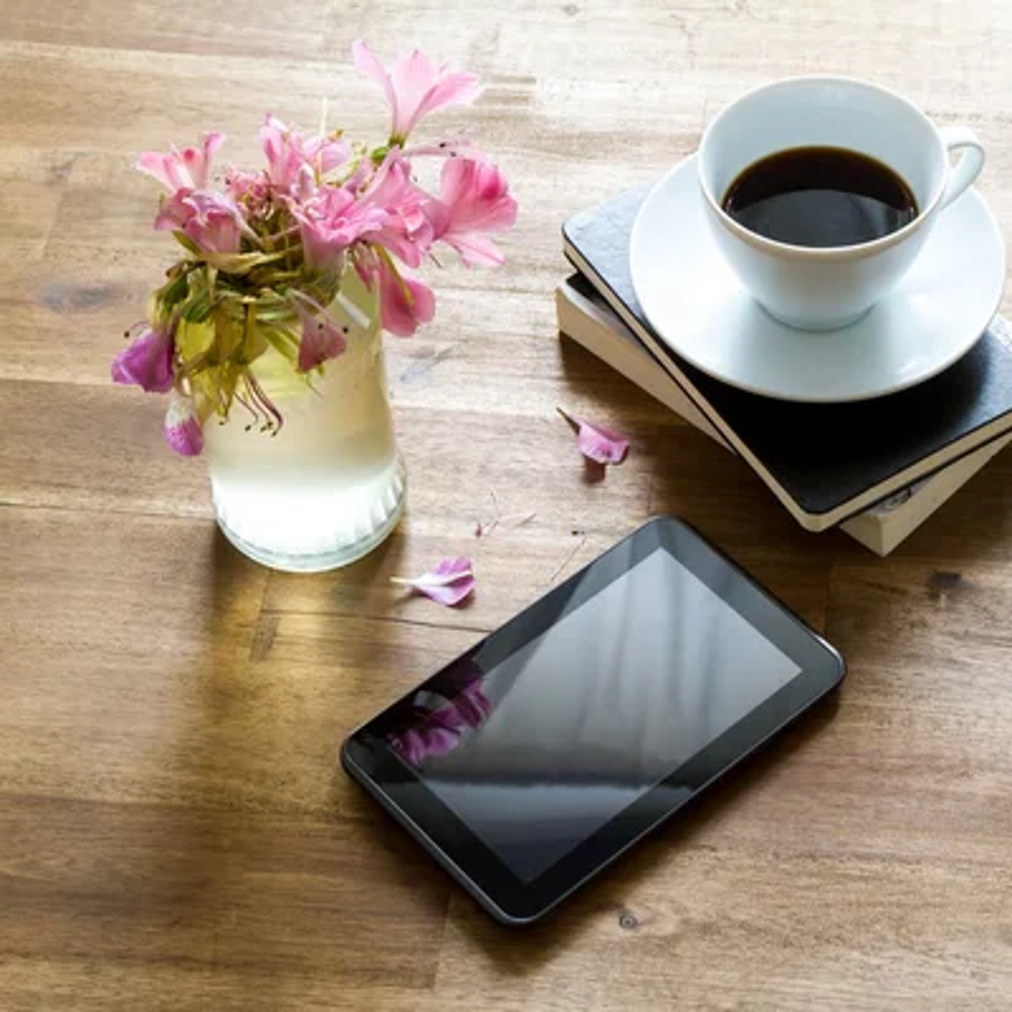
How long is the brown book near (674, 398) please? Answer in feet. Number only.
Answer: 0.6
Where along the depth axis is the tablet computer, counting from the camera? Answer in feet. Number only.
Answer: 4.1
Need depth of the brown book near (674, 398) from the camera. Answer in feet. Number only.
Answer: 4.4
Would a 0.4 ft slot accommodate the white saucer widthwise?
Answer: no
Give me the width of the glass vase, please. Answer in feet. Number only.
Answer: 0.3
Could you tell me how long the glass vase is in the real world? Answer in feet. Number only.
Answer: 0.4
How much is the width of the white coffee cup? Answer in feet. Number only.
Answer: 0.3
